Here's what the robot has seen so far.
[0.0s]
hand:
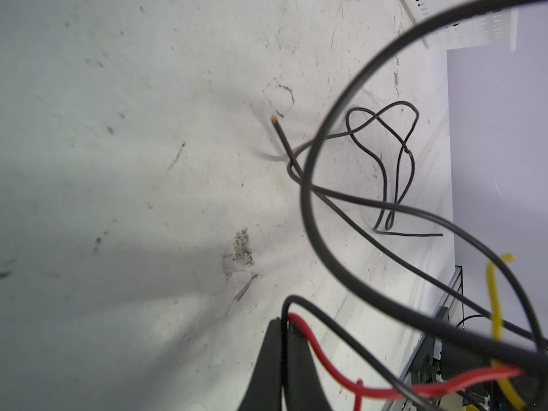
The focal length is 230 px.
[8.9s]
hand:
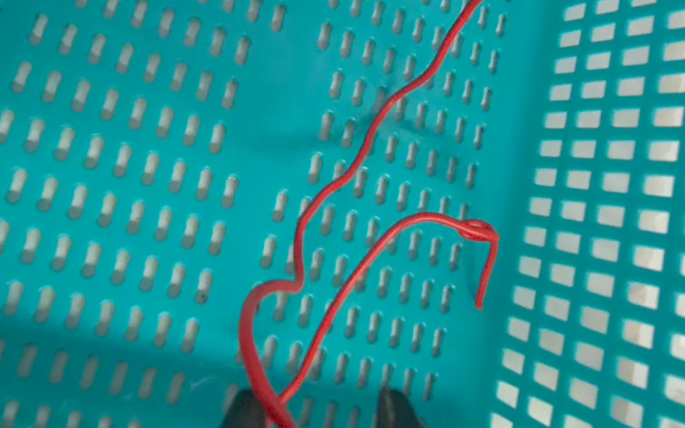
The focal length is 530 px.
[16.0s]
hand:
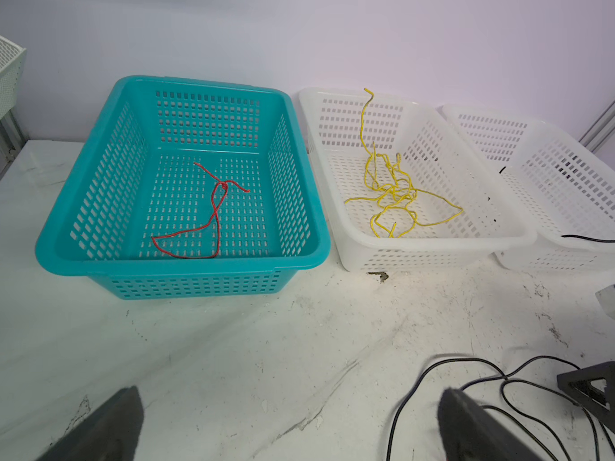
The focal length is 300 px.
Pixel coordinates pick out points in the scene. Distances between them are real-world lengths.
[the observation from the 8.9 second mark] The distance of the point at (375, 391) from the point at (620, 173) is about 0.110 metres.
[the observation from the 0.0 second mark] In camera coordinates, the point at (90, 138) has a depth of 0.078 metres.
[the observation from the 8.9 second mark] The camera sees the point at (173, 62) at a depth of 0.170 metres.
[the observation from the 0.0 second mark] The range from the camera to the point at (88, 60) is 0.077 metres.
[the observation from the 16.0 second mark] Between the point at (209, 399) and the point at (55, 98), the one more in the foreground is the point at (209, 399).
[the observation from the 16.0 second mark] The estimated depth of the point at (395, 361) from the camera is 0.355 metres.
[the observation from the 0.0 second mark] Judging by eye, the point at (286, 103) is 0.139 metres from the camera.
